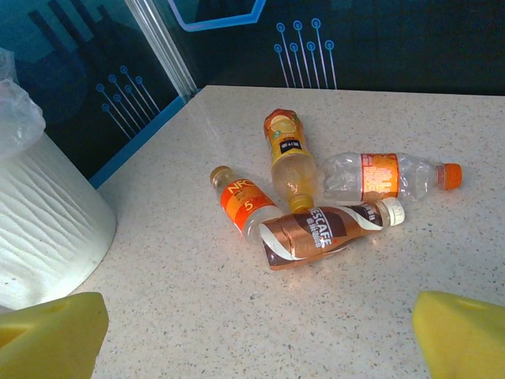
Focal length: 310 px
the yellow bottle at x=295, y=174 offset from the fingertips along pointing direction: 0.30m
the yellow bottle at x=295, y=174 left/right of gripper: Right
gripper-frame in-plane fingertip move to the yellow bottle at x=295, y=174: 0.05m to the right / 0.08m down
